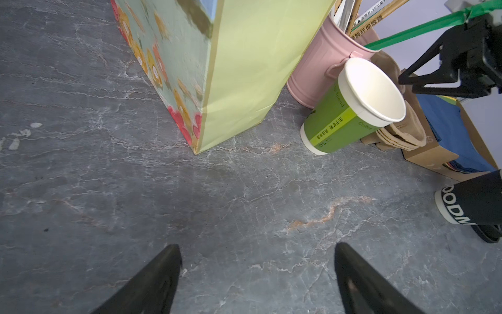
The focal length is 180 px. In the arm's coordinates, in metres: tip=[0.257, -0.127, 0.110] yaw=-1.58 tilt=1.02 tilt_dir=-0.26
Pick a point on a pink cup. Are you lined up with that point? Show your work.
Pink cup: at (323, 68)
Where the gripper would land if lowered vertically: (215, 258)
Gap right in the picture ≈ 0.122 m
Gap up in the picture ≈ 0.227 m
Picture right, in the arm's axes = (cos(yaw), sin(yaw)) = (cos(-1.58), sin(-1.58)) = (-0.009, -1.000)
Picture up, in the arm's axes = (-sin(yaw), cos(yaw)) = (1.000, -0.009)
Move = gap right × picture right + gap up × picture up = 0.122 × (-0.009, -1.000) + 0.227 × (1.000, -0.009) = (0.226, -0.124) m
New position = tip + move = (0.257, -0.127) + (0.226, -0.124) = (0.483, -0.251) m
Length of the move = √(0.226² + (-0.124)²) = 0.258 m
Lined up (within 0.02 m)? 0.258 ≥ 0.02, so no
